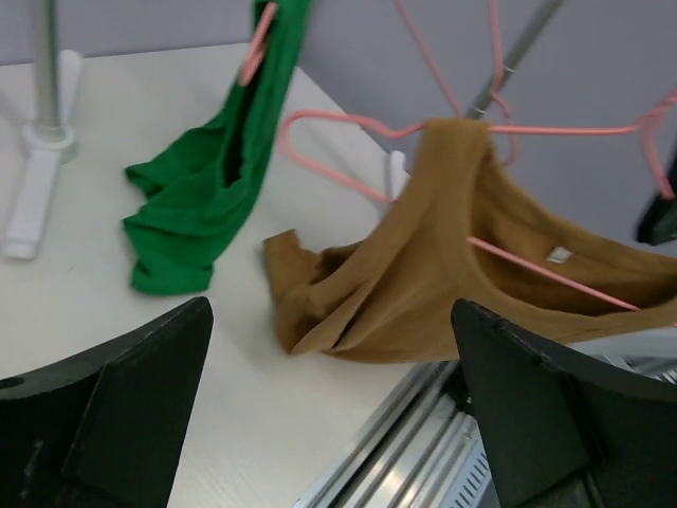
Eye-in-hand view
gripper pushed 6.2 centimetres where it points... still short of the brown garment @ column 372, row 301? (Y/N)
Y
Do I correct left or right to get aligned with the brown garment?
Right
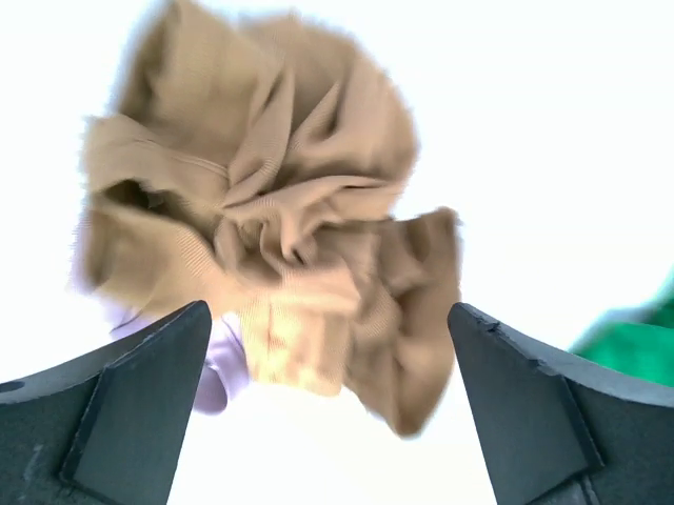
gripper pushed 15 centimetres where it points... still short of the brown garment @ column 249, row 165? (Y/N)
N
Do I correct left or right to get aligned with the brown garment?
Left
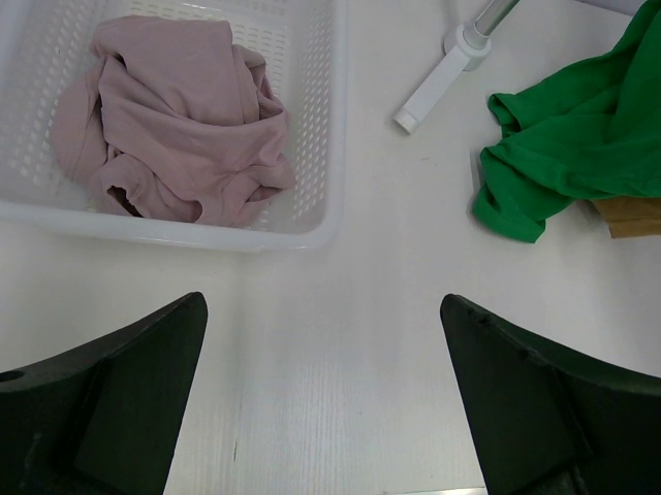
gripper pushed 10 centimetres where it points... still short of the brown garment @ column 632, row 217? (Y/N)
Y
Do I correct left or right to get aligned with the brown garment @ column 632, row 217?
Right
